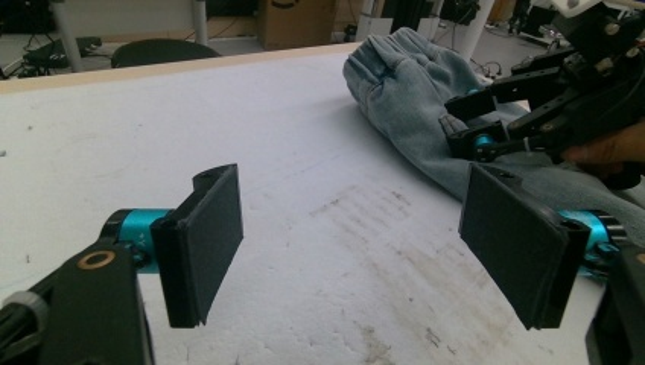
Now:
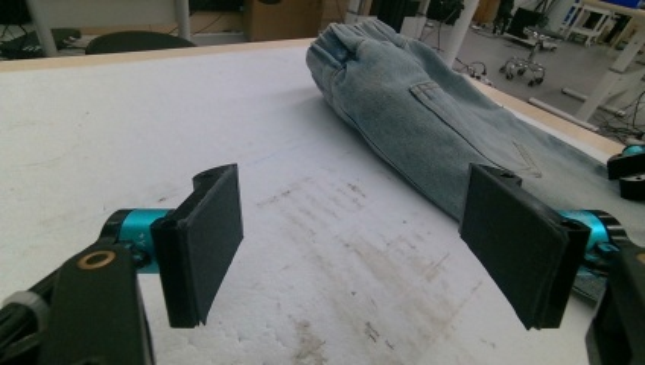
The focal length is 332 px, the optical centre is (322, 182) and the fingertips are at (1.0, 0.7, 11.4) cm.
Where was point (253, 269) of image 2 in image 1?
[314, 277]
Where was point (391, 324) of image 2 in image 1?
[451, 330]
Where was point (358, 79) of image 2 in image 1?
[395, 98]
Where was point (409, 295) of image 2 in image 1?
[464, 302]
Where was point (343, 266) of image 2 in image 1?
[398, 273]
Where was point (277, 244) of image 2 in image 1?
[333, 251]
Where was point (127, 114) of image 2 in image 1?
[176, 126]
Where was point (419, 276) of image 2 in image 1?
[471, 282]
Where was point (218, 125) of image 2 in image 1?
[262, 135]
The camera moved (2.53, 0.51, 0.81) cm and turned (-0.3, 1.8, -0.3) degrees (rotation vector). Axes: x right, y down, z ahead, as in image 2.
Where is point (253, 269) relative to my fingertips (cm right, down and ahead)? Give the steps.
In image 1: (314, 277)
Lens distortion: small
With the camera's turn undone = (314, 277) rotated by (0.3, -1.8, 0.3) degrees = (303, 275)
Disparity in x = 303 - 253 = 50 px
Pixels from centre = 303 - 322 = -19 px
Depth = (focal length × move right - pixels from centre × move ahead) / disparity = (332 × 2.53 - (-19) × 0.81) / 50 = (839.96 - (-15.39)) / 50 = 855.35 / 50 = 17.1 cm
Right of the camera = (x - centre x) × depth / focal length = (253 - 322) × 17.1 / 332 = -3.6 cm
Down from the camera = (y - centre y) × depth / focal length = (269 - 182) × 17.1 / 332 = 4.5 cm
From the fingertips = (right, down, depth) - fingertips = (-3.6, 4.5, 17.1) - (1.0, 0.7, 11.4) = (-4.6, 3.8, 5.7) cm
Is that point where the fingertips would close? no
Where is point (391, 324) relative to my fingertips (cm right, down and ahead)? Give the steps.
In image 1: (451, 330)
Lens distortion: small
With the camera's turn undone = (451, 330) rotated by (0.3, -1.8, 0.3) degrees = (438, 327)
Disparity in x = 438 - 391 = 47 px
Pixels from centre = 438 - 322 = 116 px
Depth = (focal length × move right - pixels from centre × move ahead) / disparity = (332 × 2.53 - 116 × 0.81) / 47 = (839.96 - 93.96) / 47 = 746 / 47 = 15.9 cm
Right of the camera = (x - centre x) × depth / focal length = (391 - 322) × 15.9 / 332 = 3.3 cm
Down from the camera = (y - centre y) × depth / focal length = (324 - 182) × 15.9 / 332 = 6.8 cm
From the fingertips = (right, down, depth) - fingertips = (3.3, 6.8, 15.9) - (1.0, 0.7, 11.4) = (2.3, 6.1, 4.5) cm
Is that point where the fingertips would close? no
